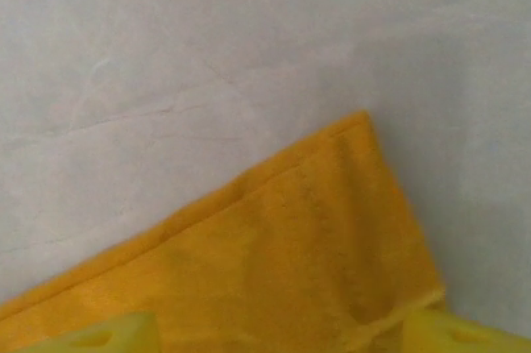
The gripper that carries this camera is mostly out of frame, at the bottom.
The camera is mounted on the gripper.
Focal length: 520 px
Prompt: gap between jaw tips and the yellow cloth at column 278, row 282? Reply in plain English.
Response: Measured from the fingertips, the yellow cloth at column 278, row 282 is 1.7cm away.

